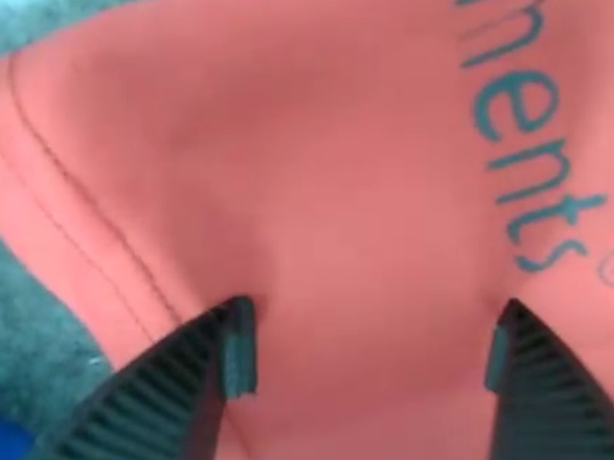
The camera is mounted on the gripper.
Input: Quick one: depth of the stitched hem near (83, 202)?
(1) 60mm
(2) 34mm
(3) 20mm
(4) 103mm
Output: 4
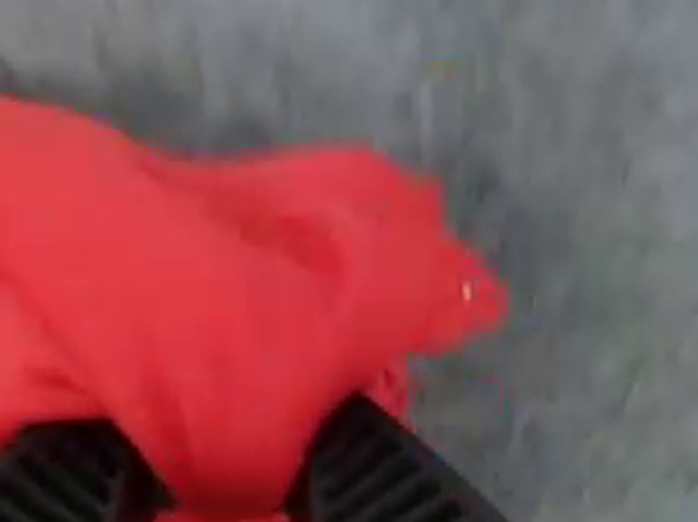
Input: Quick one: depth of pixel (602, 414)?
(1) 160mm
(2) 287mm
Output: 2
